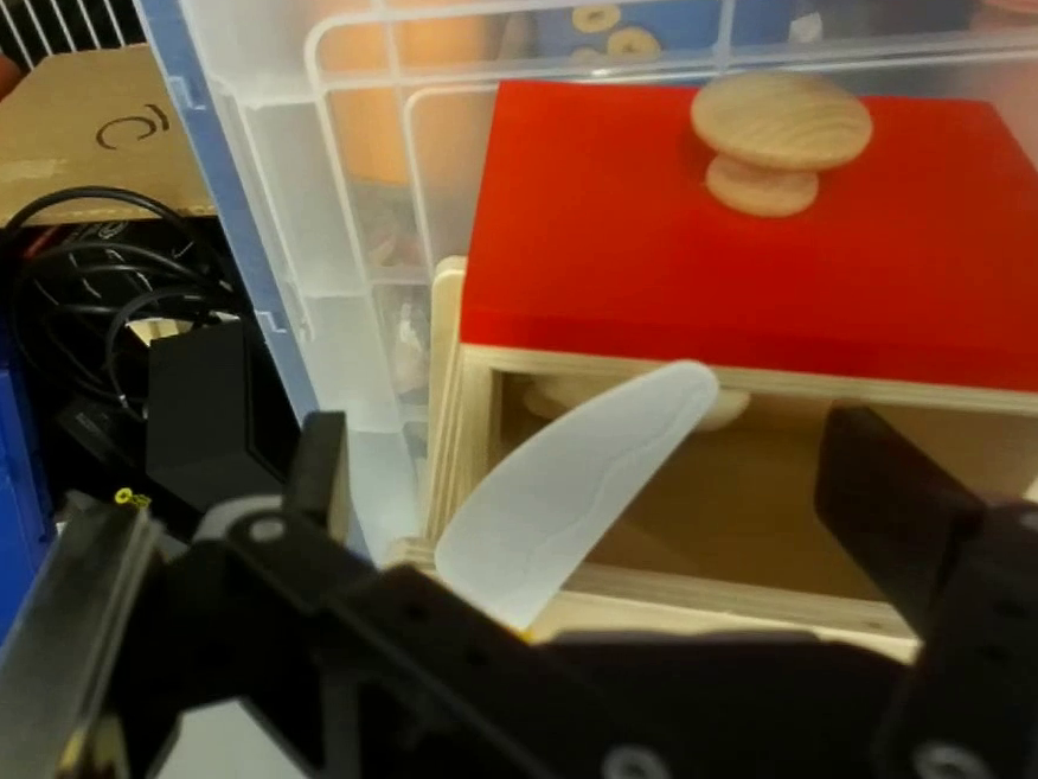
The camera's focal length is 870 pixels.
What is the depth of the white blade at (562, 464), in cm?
16.5
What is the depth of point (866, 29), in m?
0.207
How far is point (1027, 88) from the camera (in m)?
0.212
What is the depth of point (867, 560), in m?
0.141
